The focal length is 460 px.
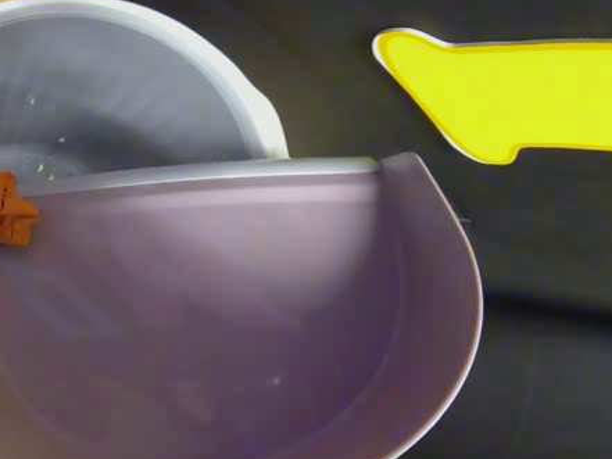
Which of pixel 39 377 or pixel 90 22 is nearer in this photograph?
pixel 39 377

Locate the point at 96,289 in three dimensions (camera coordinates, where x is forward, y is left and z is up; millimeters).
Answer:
(174, 90, -28)

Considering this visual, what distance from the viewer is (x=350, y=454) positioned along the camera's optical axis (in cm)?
13.2

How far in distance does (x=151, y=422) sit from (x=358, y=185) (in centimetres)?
14.9

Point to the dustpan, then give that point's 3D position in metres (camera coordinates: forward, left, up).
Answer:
[200, 329], at (0.176, 0.043, -0.047)

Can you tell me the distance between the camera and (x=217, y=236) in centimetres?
19.0

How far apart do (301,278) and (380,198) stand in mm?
58

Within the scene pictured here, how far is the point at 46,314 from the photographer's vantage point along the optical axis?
16.4 centimetres

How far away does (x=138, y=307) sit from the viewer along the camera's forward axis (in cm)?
17.5

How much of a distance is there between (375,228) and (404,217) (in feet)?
0.050

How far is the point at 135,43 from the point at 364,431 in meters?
0.289

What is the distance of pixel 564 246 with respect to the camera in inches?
15.94

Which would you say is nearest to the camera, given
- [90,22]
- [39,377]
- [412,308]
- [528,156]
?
[39,377]

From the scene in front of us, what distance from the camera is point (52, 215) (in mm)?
179

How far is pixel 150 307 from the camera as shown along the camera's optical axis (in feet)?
0.579

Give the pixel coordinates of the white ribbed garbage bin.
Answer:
(61, 128)

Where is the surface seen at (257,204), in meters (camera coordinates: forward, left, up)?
(0.196, 0.021, 0.013)

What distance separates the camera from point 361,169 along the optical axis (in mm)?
212

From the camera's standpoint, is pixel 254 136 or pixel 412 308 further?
pixel 254 136
